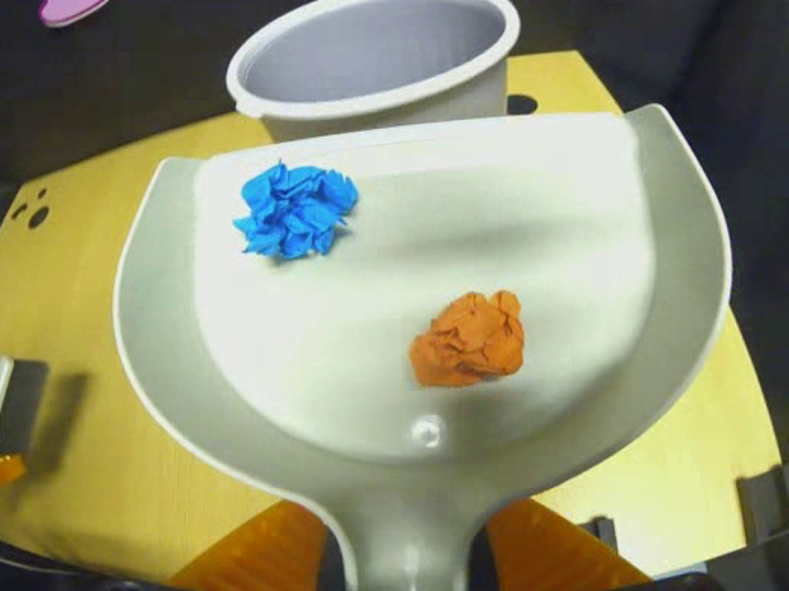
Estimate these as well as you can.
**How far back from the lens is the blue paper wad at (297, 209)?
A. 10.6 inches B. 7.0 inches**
B

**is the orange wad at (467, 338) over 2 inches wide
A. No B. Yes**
A

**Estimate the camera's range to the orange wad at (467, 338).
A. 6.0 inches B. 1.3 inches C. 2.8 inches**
A

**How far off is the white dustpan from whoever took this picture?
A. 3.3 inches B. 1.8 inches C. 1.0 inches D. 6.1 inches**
D

